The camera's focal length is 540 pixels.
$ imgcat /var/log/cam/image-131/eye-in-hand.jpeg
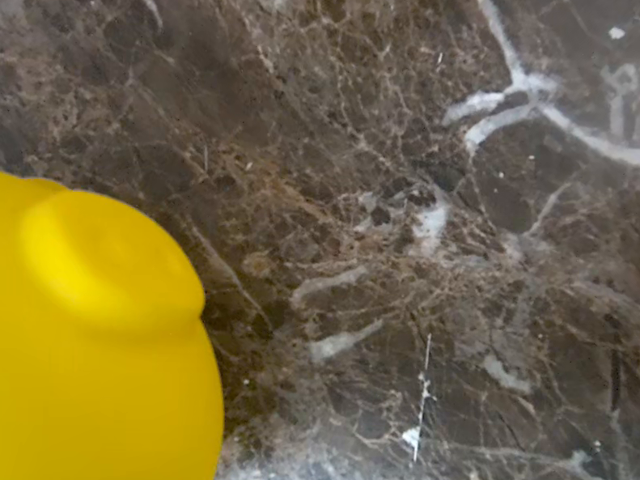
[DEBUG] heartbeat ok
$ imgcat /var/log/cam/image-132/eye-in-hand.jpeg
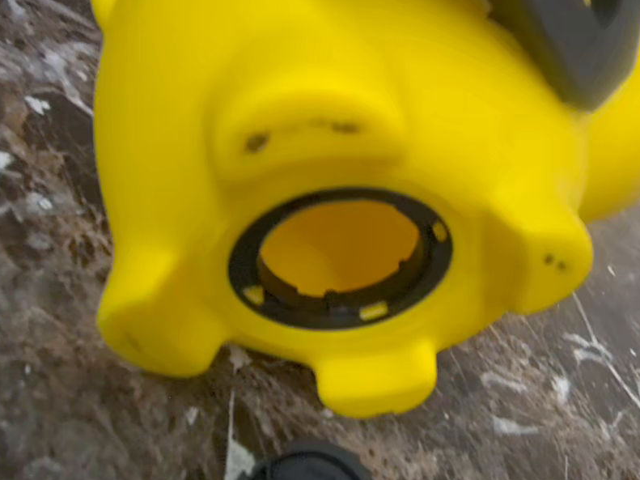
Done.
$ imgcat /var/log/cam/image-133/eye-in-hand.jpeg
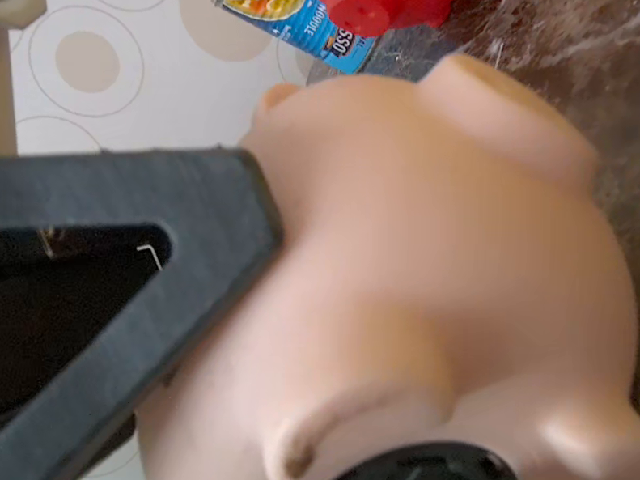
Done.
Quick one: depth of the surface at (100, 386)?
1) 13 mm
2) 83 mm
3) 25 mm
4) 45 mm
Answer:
2)
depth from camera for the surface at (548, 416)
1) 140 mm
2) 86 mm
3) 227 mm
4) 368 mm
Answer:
2)
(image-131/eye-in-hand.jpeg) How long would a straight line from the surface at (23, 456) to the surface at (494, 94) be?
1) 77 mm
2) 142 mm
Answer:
2)
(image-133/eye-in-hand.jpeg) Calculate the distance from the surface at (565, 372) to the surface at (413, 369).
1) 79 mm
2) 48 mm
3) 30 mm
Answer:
3)
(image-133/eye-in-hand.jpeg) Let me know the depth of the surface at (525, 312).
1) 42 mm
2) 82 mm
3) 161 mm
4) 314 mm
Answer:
2)
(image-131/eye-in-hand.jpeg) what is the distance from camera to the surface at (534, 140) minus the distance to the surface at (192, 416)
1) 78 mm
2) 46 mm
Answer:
2)
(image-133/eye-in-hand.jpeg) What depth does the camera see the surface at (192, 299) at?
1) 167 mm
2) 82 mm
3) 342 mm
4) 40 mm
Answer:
2)
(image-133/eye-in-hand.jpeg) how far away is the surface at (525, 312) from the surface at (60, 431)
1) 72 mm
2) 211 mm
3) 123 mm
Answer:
1)
